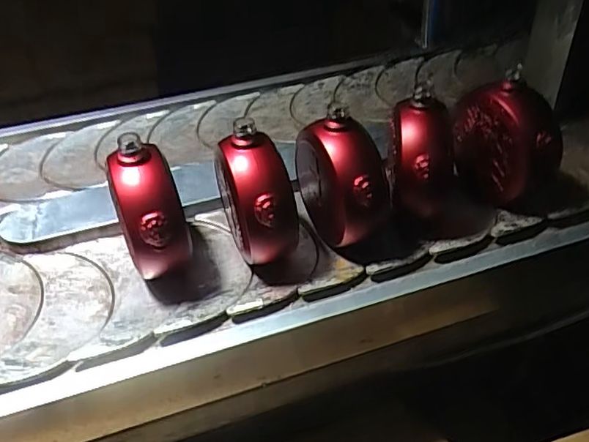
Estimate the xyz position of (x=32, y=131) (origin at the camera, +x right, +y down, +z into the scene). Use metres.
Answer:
(-0.391, -0.134, 0.823)

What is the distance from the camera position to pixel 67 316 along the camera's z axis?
565 millimetres

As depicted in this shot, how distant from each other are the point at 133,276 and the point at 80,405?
0.16 metres

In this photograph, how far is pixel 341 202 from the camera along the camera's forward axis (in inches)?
22.77

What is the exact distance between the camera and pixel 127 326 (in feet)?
1.80

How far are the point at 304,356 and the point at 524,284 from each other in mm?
255

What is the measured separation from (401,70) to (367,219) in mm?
475

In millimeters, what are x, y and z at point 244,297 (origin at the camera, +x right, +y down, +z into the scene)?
(-52, 79, 569)

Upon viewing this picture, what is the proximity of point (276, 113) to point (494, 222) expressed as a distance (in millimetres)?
411

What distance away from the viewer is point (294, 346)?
21.36 inches

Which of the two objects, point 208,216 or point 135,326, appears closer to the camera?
point 135,326

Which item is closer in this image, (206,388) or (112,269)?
(206,388)

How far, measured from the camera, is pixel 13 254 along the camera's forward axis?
639 millimetres

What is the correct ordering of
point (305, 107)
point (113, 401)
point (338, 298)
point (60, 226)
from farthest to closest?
point (305, 107)
point (60, 226)
point (338, 298)
point (113, 401)

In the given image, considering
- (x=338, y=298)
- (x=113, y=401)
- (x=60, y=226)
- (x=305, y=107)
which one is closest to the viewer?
(x=113, y=401)

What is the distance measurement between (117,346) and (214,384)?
0.10 m

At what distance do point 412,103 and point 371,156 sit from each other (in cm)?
10.5

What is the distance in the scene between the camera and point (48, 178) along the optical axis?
0.76 meters

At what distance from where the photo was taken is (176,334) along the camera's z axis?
1.735 feet

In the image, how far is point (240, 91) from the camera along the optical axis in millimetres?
912

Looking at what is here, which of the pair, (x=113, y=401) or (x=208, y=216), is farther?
(x=208, y=216)

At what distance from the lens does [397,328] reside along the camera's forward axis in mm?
577

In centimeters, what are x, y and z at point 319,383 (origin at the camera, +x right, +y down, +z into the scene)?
(2.7, 17.3, 58.8)
